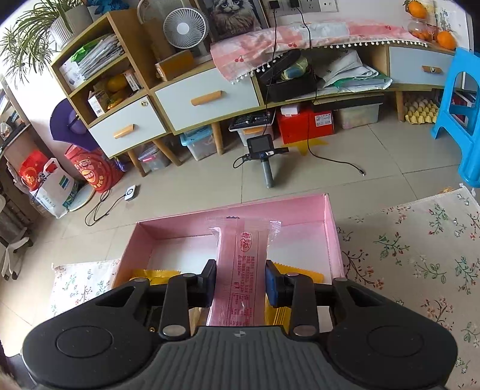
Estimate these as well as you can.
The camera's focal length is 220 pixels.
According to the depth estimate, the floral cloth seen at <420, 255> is 18 centimetres from the camera.
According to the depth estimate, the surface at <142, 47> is 64 centimetres from the camera.
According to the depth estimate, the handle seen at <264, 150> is 72 centimetres from the camera.
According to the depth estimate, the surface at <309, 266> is 22 centimetres from the camera.
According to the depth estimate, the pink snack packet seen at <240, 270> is 12 centimetres from the camera.
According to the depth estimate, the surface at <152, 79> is 72 centimetres from the camera.
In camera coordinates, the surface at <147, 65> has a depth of 69 centimetres.
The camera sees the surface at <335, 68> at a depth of 66 centimetres.
